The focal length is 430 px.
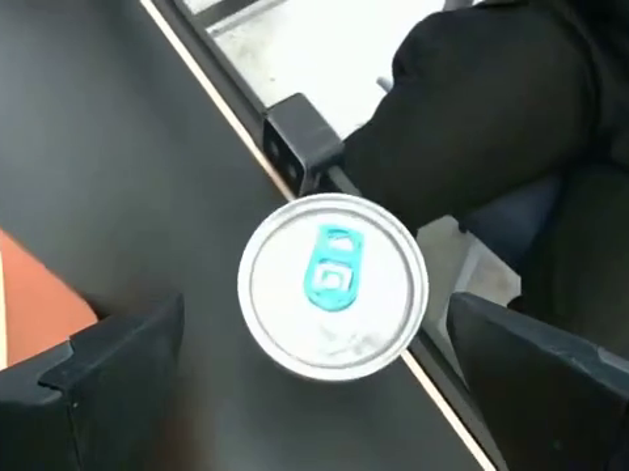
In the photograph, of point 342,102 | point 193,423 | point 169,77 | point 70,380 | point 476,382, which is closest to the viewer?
point 70,380

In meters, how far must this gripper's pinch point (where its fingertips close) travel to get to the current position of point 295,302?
0.007

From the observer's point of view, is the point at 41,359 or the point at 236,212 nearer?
the point at 41,359

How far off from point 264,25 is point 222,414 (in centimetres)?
109.0

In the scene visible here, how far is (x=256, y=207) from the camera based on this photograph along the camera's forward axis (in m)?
0.26

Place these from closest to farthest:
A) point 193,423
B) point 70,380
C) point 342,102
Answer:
point 70,380
point 193,423
point 342,102

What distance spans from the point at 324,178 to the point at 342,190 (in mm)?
12

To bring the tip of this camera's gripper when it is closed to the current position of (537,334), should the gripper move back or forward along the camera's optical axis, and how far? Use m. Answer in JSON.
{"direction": "back", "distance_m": 0.027}

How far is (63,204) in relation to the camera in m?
0.25

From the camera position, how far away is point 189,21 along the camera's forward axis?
30.7 centimetres

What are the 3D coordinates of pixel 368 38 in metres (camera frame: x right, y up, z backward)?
(0.137, 0.506, -1.105)

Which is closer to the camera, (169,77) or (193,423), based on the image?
(193,423)

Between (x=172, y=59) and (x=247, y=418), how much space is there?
24.3 centimetres

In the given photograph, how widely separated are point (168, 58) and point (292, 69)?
81.7cm

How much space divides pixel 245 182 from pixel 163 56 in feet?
0.39

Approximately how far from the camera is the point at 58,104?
10.93 inches

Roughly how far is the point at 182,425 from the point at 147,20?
0.28m

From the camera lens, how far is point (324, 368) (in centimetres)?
10.6

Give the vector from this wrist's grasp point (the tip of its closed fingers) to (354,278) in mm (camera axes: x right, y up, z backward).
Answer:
(9, 9, -3)

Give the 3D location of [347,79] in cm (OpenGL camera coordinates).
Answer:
(8.0, 38.7, -106.1)

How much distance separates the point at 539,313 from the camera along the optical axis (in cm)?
42.3

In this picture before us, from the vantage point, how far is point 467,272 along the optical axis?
925mm

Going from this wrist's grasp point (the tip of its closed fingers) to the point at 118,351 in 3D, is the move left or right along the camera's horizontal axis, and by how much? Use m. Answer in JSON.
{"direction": "left", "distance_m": 0.034}

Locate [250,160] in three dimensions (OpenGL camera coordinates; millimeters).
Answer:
(-41, 49, -272)

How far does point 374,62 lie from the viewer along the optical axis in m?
1.08

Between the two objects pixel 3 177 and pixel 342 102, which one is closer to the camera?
pixel 3 177

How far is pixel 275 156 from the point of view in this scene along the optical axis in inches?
9.68
